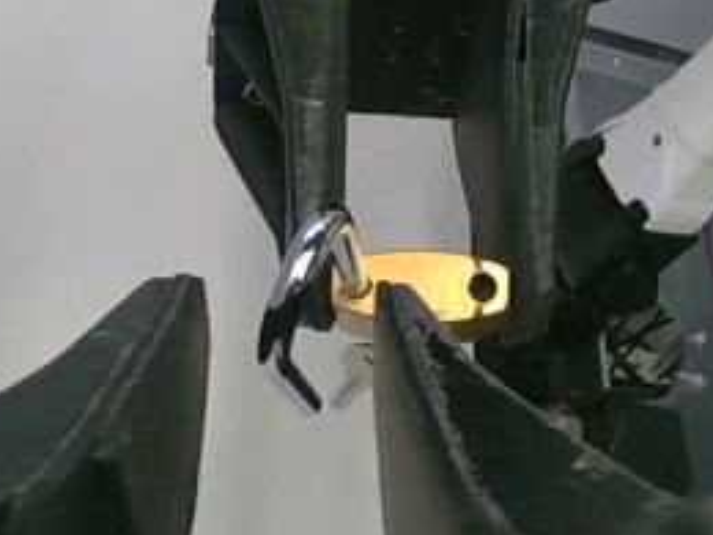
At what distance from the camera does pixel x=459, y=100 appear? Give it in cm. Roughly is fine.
~25 cm
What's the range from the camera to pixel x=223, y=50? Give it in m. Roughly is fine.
~0.24 m
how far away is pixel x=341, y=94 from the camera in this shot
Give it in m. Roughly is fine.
~0.20 m
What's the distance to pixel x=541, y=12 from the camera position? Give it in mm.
~201 mm
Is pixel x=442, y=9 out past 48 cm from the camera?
no
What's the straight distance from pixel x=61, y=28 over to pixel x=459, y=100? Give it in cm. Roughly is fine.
~55 cm
